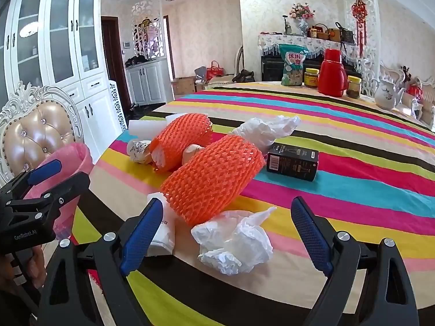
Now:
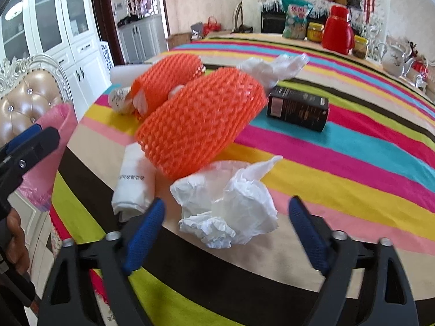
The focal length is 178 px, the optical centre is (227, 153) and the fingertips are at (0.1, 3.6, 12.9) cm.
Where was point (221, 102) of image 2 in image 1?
[230, 167]
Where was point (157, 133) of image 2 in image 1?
[180, 189]
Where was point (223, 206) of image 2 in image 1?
[232, 245]
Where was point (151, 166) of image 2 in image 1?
[172, 214]
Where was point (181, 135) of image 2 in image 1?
[199, 192]
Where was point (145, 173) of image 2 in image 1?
[167, 218]
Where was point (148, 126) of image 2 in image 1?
[171, 183]
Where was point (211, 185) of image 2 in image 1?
[223, 229]
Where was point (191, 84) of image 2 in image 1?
[205, 151]
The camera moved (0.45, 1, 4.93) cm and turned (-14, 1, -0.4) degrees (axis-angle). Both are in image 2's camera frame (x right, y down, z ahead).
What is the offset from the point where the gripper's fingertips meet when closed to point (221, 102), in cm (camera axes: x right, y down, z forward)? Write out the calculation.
Match in image 1: (230, 167)
Lens distortion: small
Corrected for the turn = (230, 167) rotated by (14, -1, 0.4) degrees = (227, 123)
Disparity in y = 123 - 102 = 21 px
Pixels from centre = 123 - 153 = -30 px
Depth = (focal length * move down - pixels from centre * move ahead) / disparity = (178 * 1 - (-30) * 4.93) / 21 = (178 - (-147.9)) / 21 = 325.9 / 21 = 15.5 cm
Right of the camera: about -0.6 cm
Down from the camera: about -4.6 cm
From the fingertips = (right, down, depth) - fingertips = (-0.6, -4.6, 15.5) - (0.1, 3.6, 12.9) = (-0.7, -8.2, 2.6) cm
Between the fingers? no
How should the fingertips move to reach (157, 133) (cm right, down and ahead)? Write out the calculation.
Match in image 1: (180, 189)
Lens distortion: too large to triangulate
Depth: about 14.6 cm
Right of the camera: about -6.2 cm
Down from the camera: about -1.7 cm
From the fingertips = (right, down, depth) - fingertips = (-6.2, -1.7, 14.6) - (0.1, 3.6, 12.9) = (-6.3, -5.3, 1.7) cm
Between the fingers? no
